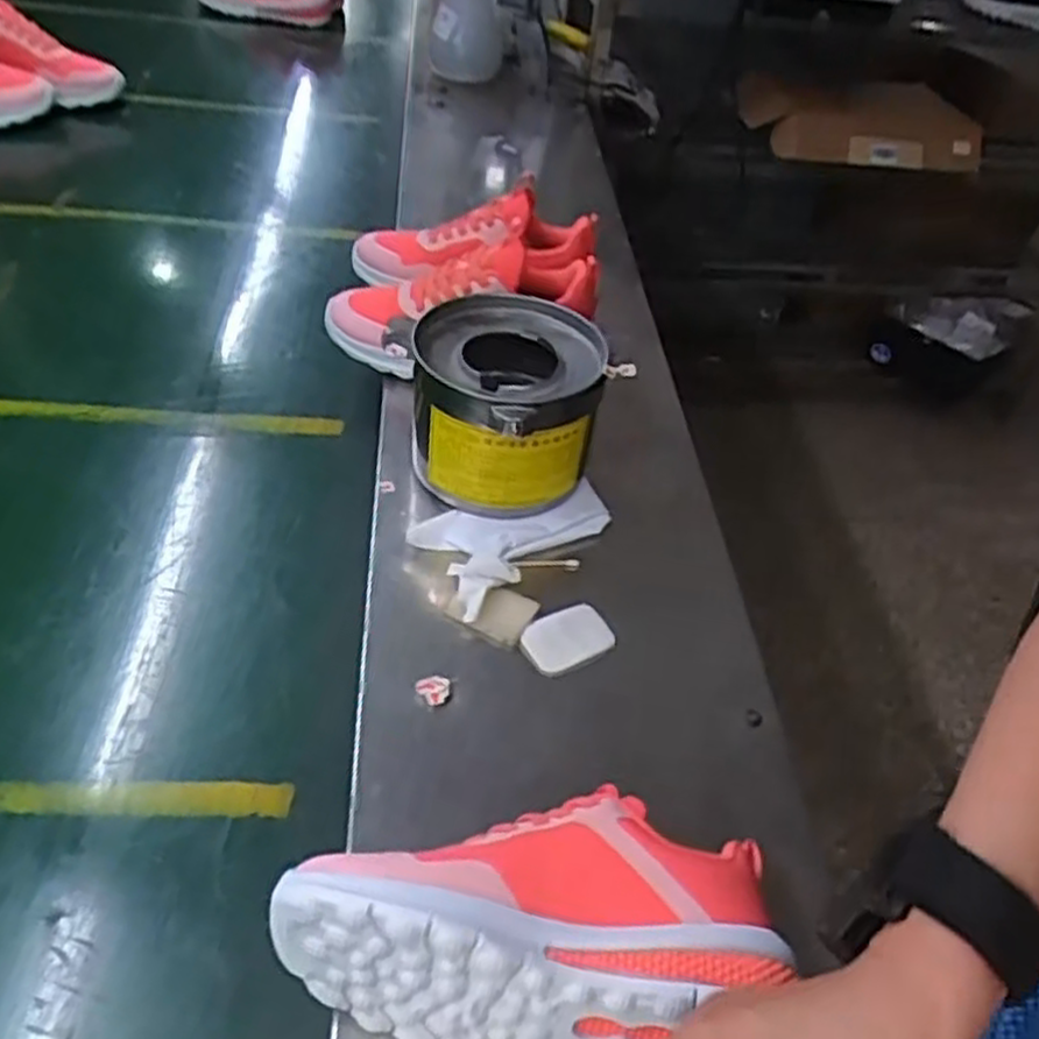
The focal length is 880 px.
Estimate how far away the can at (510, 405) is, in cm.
67.6
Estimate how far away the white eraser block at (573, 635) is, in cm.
59.5
